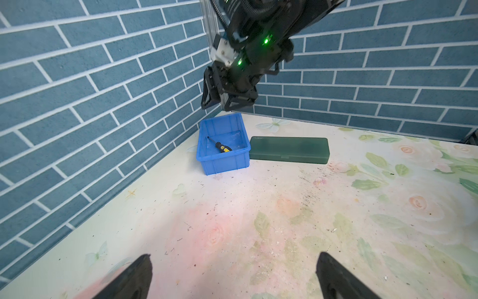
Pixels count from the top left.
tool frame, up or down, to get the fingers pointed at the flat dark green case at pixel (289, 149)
down

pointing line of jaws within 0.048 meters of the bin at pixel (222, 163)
no

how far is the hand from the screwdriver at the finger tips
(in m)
about 0.403 meters

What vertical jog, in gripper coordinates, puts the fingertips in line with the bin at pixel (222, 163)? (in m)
down: 0.114 meters

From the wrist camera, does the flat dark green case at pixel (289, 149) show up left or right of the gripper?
right

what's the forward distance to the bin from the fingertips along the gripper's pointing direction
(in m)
about 0.295 meters

